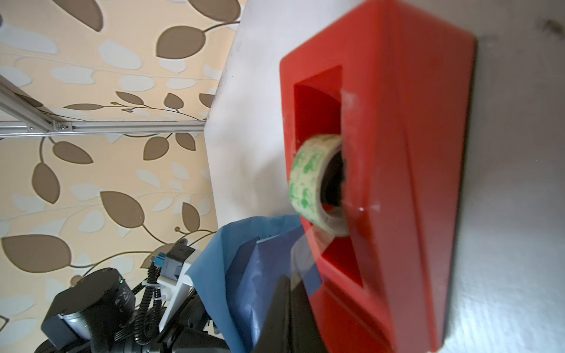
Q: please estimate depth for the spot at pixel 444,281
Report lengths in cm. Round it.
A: about 10 cm
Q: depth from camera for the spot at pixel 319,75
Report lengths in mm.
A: about 80 mm
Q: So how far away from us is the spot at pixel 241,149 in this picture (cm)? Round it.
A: about 37 cm
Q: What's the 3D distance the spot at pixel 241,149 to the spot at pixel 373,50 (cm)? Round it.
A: about 32 cm
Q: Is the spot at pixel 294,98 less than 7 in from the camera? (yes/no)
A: yes
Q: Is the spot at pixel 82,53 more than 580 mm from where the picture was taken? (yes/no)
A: no
